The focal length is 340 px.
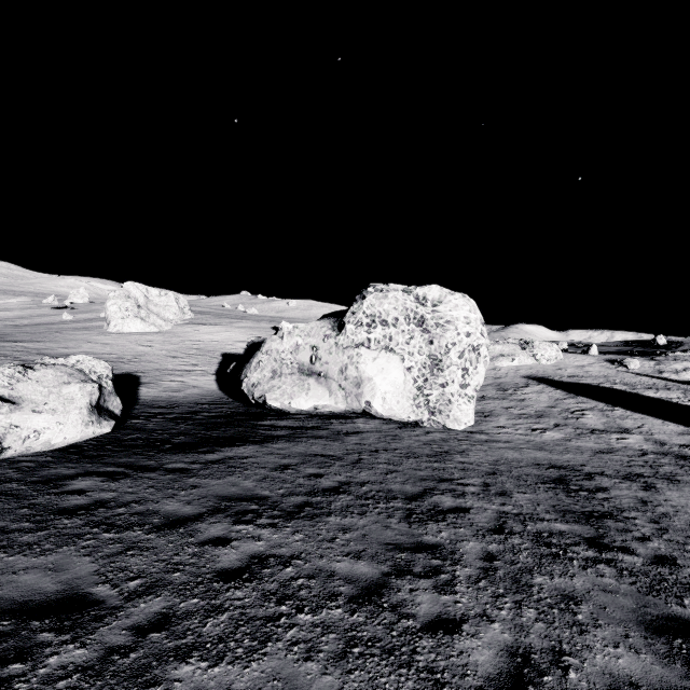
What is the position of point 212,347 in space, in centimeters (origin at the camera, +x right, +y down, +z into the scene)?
(-1727, 35, 4512)

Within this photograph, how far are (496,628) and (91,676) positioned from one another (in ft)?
16.8

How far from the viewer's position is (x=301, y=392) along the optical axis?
18047mm

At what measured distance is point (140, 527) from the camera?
22.1 feet

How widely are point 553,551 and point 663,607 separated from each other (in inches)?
68.8

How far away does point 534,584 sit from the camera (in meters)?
6.07

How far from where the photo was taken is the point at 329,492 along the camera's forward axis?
923 centimetres

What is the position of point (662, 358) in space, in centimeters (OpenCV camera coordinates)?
(3940, 167, 4281)

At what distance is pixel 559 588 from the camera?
19.9 ft

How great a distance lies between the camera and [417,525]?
7.80m

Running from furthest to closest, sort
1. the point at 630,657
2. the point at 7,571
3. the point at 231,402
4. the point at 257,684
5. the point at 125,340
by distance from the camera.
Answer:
the point at 125,340
the point at 231,402
the point at 7,571
the point at 630,657
the point at 257,684

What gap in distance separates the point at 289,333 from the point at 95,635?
16.3 meters

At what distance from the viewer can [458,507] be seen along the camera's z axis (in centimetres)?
894

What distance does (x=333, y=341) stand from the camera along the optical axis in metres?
18.2

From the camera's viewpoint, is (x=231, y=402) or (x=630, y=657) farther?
(x=231, y=402)

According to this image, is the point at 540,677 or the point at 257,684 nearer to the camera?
the point at 257,684

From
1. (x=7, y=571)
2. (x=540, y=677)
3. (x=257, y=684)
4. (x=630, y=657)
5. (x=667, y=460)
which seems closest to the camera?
(x=257, y=684)

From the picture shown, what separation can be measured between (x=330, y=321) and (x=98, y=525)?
568 inches

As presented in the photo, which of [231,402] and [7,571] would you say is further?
[231,402]

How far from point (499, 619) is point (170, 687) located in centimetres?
446

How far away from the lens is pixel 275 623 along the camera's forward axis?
4691 mm

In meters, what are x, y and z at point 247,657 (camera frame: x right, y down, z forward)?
(-1.17, 3.75, 4.14)

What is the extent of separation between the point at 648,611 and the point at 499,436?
11.5 meters
